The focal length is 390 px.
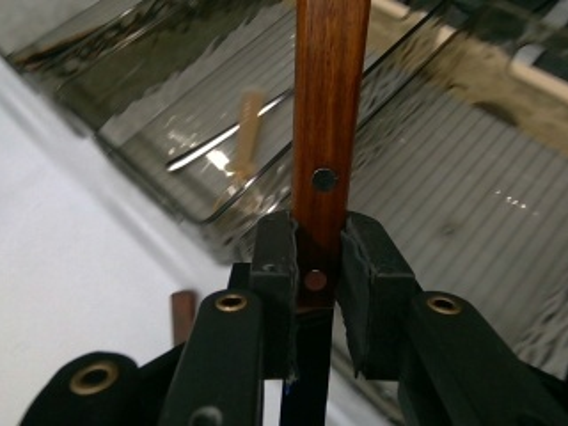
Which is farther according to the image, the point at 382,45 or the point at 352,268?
the point at 382,45

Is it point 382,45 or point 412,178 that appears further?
point 382,45

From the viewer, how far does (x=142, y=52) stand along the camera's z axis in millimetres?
341

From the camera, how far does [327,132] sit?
3.25 inches

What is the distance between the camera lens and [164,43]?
14.36 inches

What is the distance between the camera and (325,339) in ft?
0.31

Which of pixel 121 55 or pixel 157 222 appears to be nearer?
pixel 157 222

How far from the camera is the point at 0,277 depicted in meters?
0.28

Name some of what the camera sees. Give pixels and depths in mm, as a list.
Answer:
- handle (329, 114): 81 mm

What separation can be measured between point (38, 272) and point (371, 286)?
0.944 feet

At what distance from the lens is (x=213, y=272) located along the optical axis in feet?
0.89

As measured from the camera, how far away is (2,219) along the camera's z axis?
0.30 meters

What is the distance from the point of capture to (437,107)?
0.33 m

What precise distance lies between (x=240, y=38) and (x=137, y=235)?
0.22 meters

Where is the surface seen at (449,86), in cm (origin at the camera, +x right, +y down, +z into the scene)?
(14.1, -10.8, 32.9)

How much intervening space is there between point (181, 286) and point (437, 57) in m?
0.25

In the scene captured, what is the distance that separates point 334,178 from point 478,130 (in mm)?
277

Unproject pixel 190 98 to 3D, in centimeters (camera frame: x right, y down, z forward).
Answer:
(-8.4, -10.3, 34.5)
